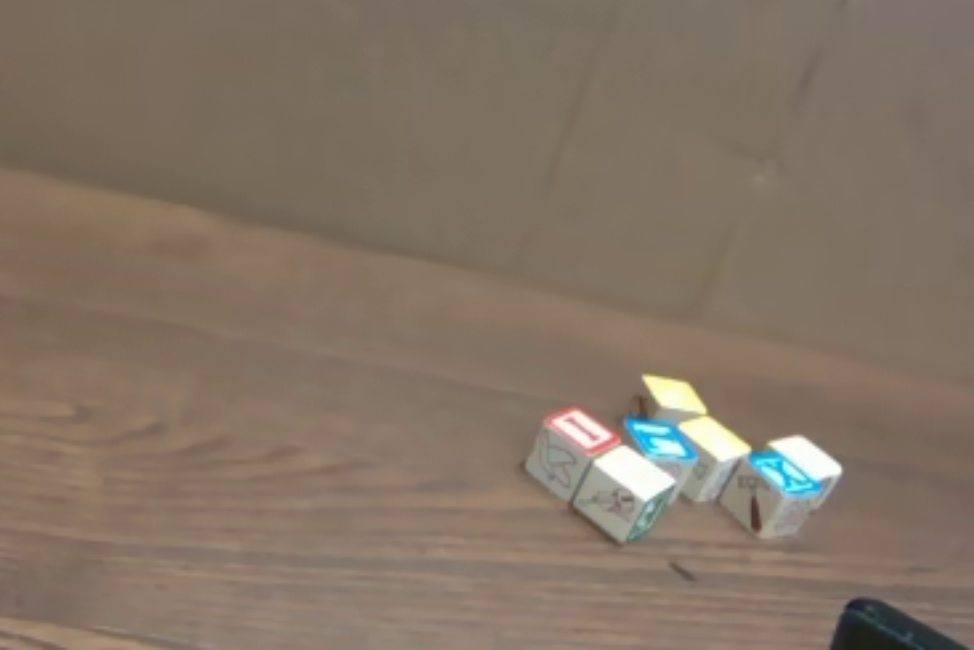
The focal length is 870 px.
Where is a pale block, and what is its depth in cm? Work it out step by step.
Pixel: (768, 497)
Edges: (737, 471), (802, 520)
Size in pixels = √((802 − 737)² + (520 − 471)²) = 81 px
True size ≈ 4.1 cm
Distance from the camera = focal length × true size ÷ size in pixels = 870 × 4.1 ÷ 81 = 44.0 cm
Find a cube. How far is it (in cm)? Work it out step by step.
Pixel: (720, 447)
Edges: (679, 490), (723, 424)
Size in pixels = √((723 − 679)² + (490 − 424)²) = 79 px
True size ≈ 4.2 cm
Distance from the camera = focal length × true size ÷ size in pixels = 870 × 4.2 ÷ 79 = 46.3 cm
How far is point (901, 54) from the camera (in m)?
0.568
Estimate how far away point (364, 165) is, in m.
0.605
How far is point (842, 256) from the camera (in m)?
0.639
